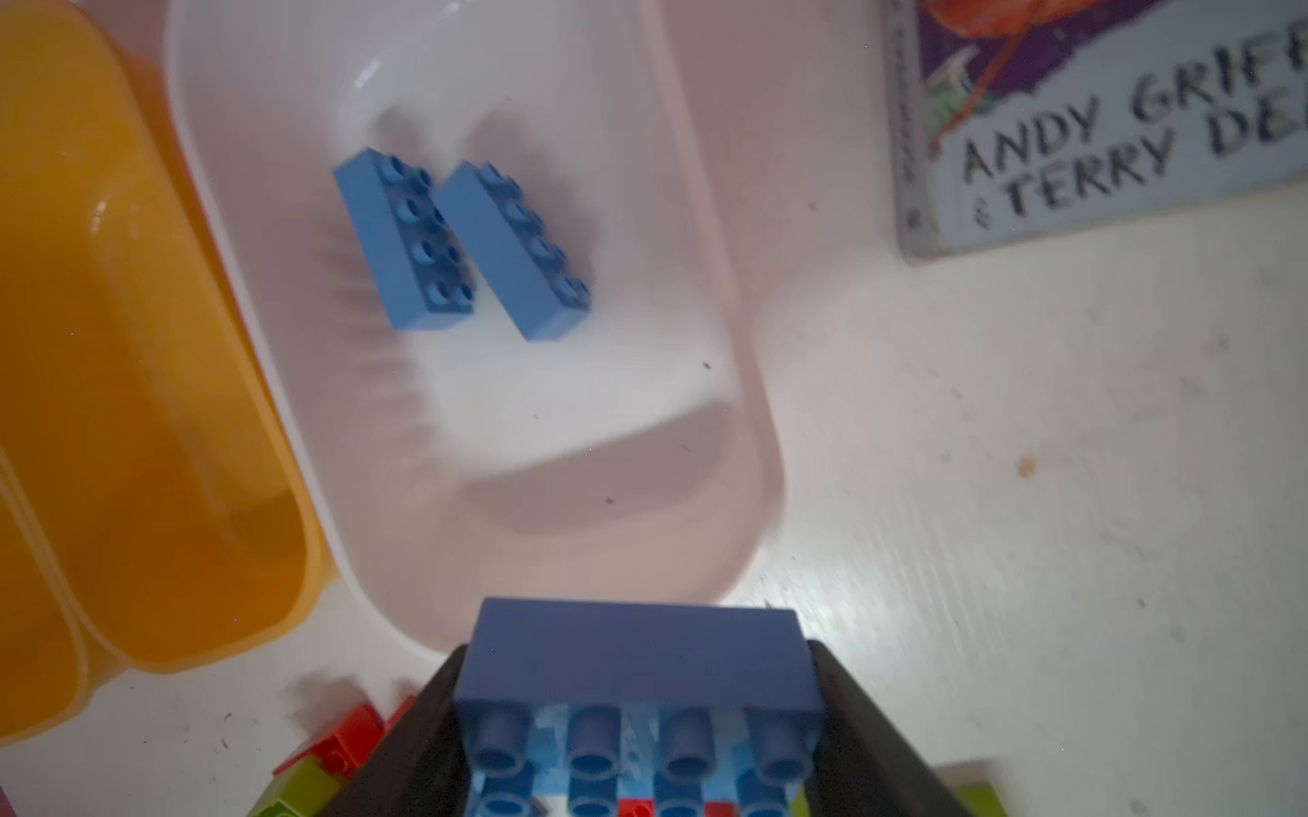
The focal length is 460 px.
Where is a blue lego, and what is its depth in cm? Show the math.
Pixel: (615, 702)
Endpoints: (456, 707), (823, 707)
Apparent span = 823 − 456 = 367 px
Actual span ≈ 6.1 cm
Depth = focal length × actual span / apparent span = 460 × 6.1 / 367 = 7.6 cm
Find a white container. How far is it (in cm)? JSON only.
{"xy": [574, 466], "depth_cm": 21.0}
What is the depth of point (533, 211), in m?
0.192
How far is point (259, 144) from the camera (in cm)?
17.5
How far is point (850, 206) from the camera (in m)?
0.169
